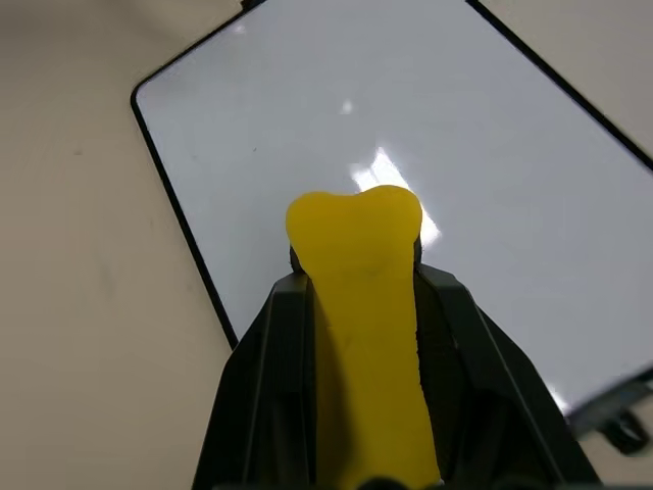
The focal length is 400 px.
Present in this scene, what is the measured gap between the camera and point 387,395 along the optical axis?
8.6 centimetres

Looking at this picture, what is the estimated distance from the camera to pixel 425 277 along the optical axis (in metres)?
0.090

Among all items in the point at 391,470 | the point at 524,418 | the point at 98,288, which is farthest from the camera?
the point at 98,288

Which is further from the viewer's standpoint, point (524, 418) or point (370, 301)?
point (370, 301)

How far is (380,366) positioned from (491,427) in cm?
2.9

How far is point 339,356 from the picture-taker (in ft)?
0.293

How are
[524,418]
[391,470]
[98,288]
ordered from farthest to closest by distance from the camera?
[98,288] → [391,470] → [524,418]

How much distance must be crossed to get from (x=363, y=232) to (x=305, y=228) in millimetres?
15

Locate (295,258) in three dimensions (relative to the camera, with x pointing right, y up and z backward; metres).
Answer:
(-0.007, -0.004, -0.103)

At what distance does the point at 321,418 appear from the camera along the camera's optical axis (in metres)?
0.084

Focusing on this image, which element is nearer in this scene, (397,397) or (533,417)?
(533,417)

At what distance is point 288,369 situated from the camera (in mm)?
65

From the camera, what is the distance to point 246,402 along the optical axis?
6.1cm

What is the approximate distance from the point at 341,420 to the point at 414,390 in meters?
0.017

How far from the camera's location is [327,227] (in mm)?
104

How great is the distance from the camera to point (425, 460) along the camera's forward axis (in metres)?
0.080

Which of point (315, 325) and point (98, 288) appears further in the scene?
point (98, 288)

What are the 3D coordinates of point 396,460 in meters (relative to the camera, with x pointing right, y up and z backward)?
(0.015, -0.044, -0.081)

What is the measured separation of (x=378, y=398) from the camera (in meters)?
0.086

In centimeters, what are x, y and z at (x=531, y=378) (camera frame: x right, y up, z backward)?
(3.3, -2.1, -6.4)

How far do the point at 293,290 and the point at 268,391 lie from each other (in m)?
0.028

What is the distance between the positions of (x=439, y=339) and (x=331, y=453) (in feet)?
0.109
